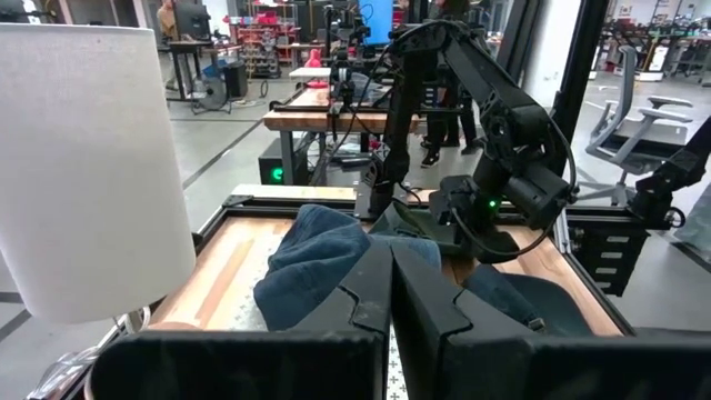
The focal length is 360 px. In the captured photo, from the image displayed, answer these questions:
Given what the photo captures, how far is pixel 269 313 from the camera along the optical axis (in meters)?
0.35

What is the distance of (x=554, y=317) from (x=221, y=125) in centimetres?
502.0

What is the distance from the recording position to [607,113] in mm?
2736

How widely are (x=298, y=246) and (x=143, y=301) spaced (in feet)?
0.55

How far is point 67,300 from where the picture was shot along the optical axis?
30.9 centimetres

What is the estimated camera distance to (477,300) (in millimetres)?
69

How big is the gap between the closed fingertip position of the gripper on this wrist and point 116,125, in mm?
275

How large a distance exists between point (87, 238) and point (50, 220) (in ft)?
0.09

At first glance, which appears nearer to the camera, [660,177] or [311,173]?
[660,177]

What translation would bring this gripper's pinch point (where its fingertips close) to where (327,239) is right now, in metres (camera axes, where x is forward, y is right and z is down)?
(0.303, -0.045, 0.022)

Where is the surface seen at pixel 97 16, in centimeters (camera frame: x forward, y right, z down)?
(475.9, -349.0, -250.5)

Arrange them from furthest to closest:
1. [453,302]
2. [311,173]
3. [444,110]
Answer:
[311,173] > [444,110] > [453,302]

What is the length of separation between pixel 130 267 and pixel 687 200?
3367 millimetres

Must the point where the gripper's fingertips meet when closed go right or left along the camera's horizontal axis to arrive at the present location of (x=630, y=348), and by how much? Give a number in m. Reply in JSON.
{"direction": "right", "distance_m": 0.016}

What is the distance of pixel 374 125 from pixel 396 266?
1.76m

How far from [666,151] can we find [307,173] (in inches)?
94.48

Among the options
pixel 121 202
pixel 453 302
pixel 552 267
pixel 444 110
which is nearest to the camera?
pixel 453 302

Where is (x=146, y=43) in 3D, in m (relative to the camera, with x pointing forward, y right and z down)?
(0.296, -0.176, -0.133)

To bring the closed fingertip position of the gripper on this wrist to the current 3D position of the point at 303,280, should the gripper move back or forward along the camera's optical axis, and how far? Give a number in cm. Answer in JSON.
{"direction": "forward", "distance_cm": 25.4}

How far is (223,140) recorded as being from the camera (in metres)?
4.27

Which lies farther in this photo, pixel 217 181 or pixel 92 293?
pixel 217 181

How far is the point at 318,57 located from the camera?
261.0cm

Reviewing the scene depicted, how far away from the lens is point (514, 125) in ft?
1.52

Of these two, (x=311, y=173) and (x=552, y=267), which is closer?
(x=552, y=267)

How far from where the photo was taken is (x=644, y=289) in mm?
2028

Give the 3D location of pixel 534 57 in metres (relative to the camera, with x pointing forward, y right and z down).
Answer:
(5.081, 2.517, -2.080)

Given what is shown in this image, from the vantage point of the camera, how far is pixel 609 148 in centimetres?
261.4
